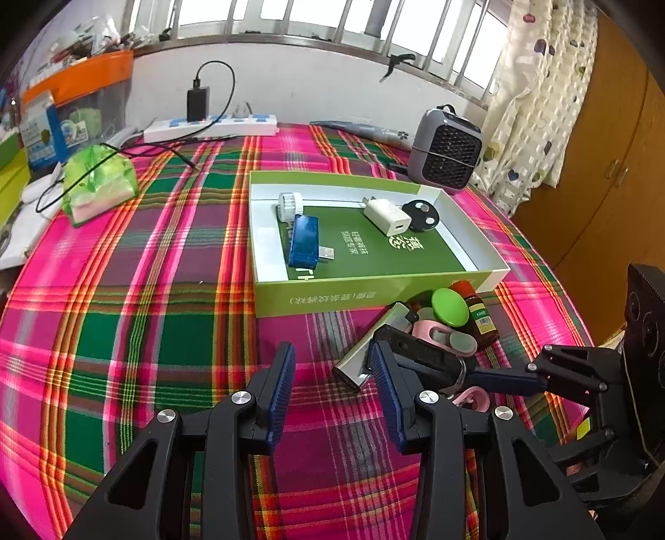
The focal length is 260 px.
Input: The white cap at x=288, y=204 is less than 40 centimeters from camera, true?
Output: Yes
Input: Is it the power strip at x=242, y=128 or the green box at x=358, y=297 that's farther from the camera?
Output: The power strip
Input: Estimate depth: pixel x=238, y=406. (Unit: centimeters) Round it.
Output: 7 centimeters
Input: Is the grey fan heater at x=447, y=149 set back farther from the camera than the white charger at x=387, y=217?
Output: Yes
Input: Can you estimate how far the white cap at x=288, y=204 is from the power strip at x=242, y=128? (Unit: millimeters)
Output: 280 millimeters
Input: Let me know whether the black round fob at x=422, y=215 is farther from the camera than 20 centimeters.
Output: Yes
